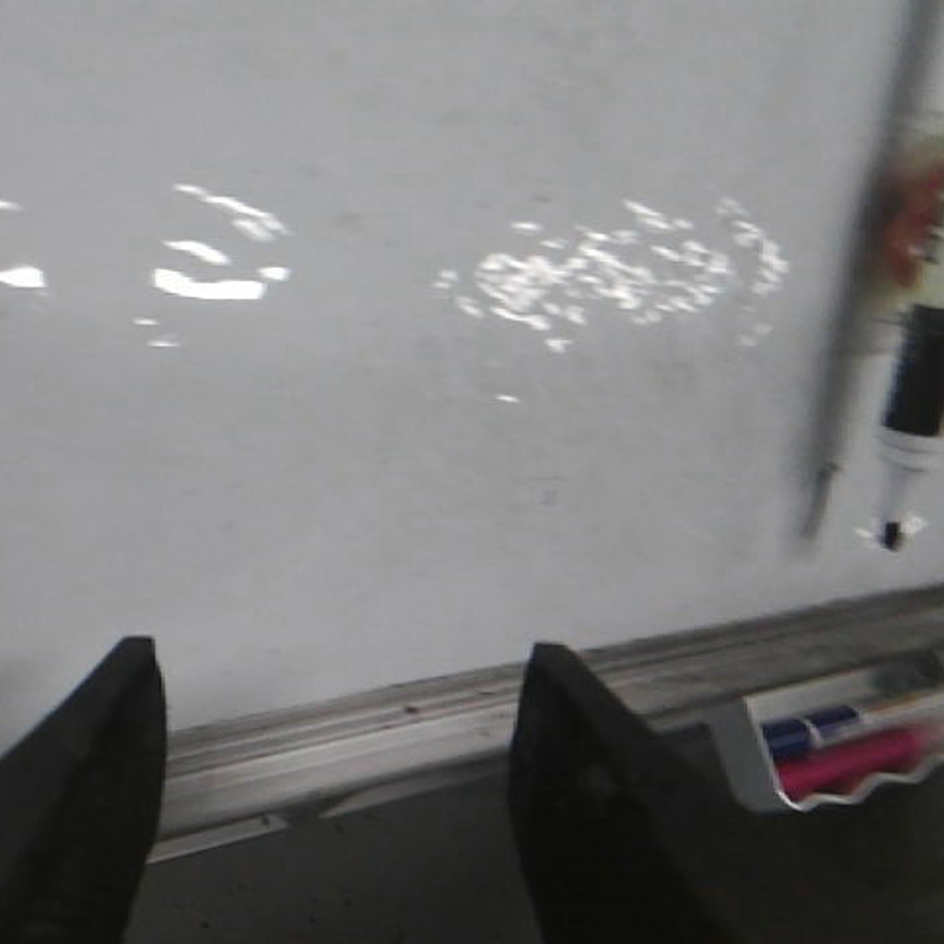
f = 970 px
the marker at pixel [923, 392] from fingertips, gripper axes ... right 13.3 cm / up 0.2 cm / forward 11.4 cm
